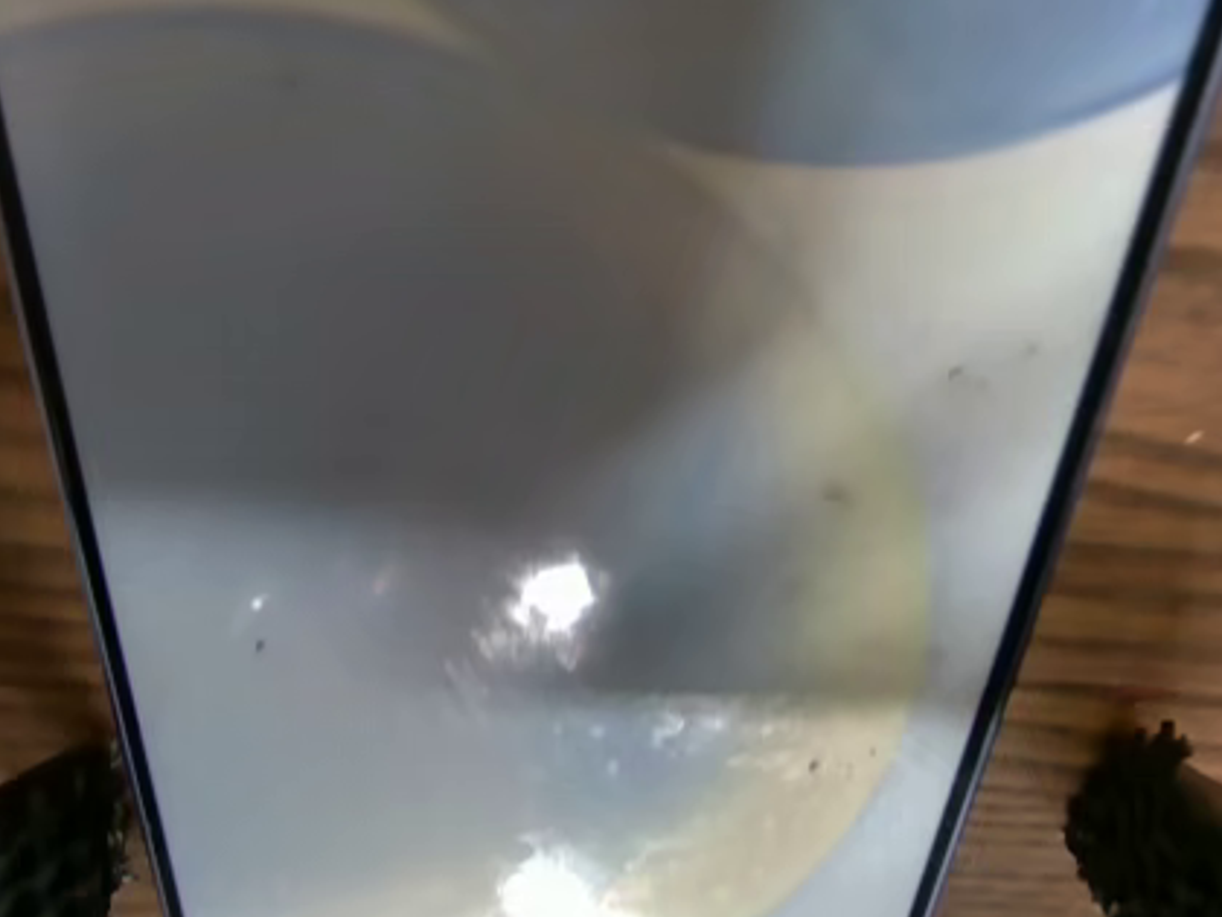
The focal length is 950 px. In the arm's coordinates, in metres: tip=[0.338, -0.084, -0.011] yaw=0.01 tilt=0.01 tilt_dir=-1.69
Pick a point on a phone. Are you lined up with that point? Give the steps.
Phone: pixel (586, 263)
Spot straight below the gripper: (567, 802)
Offset right in the image ~ 0.001 m
Offset up in the image ~ 0.056 m
Image right, in the arm's axes = (cos(yaw), sin(yaw)) = (cos(0.01), sin(0.01)) = (1.000, 0.010)
Image up, in the arm's axes = (-sin(yaw), cos(yaw)) = (-0.010, 1.000)
Move = offset right * image right + offset up * image up = 0.001 * (1.000, 0.010) + 0.056 * (-0.010, 1.000) = (0.000, 0.056) m
New position = tip + move = (0.338, -0.084) + (0.000, 0.056) = (0.338, -0.028) m
Distance to move = sqrt(0.000**2 + 0.056**2) = 0.056 m
Lined up (within 0.02 m)? 0.056 >= 0.02, so no
